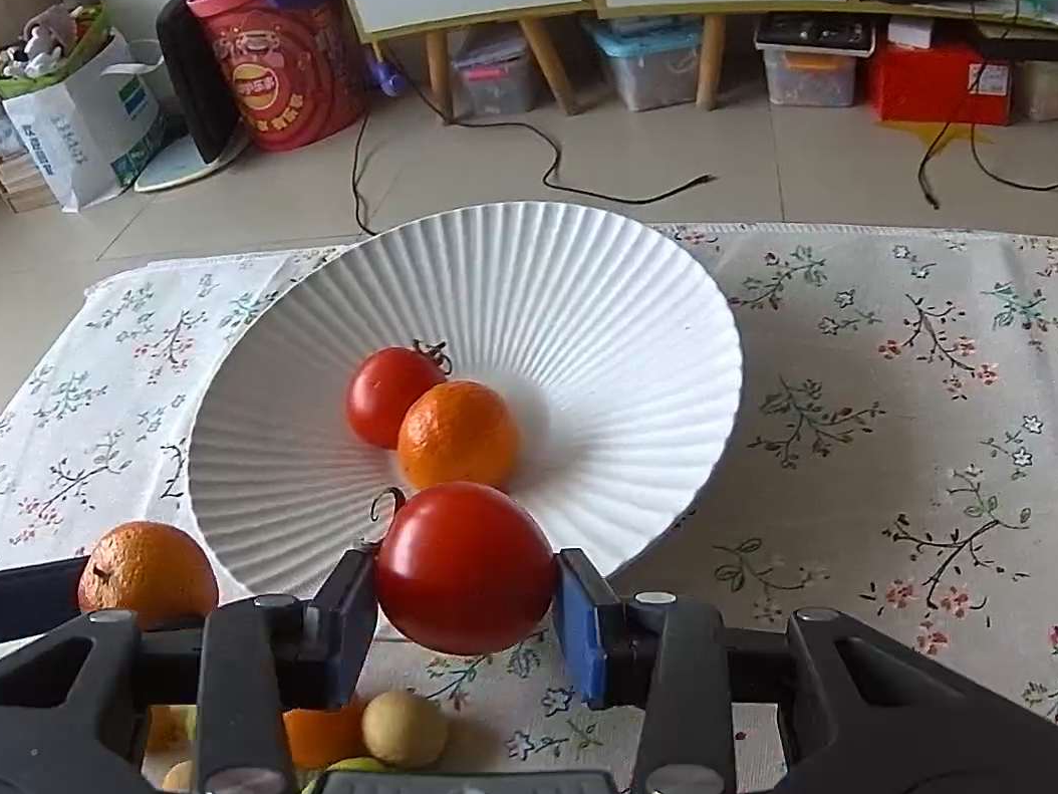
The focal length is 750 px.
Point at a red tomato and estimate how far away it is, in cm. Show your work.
Position in the image: (466, 570)
Endpoints: (388, 532), (546, 611)
Size in the image = √((546 - 388)² + (611 - 532)²) = 177 px
True size ≈ 3.2 cm
Distance from the camera = focal length · true size / size in the image = 750 · 3.2 / 177 = 13.6 cm
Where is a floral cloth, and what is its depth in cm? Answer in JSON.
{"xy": [996, 448], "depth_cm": 22.8}
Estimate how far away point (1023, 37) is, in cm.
75.7
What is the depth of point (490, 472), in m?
0.25
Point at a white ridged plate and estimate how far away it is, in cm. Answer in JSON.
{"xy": [599, 330], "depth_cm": 29.0}
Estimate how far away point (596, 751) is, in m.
0.20
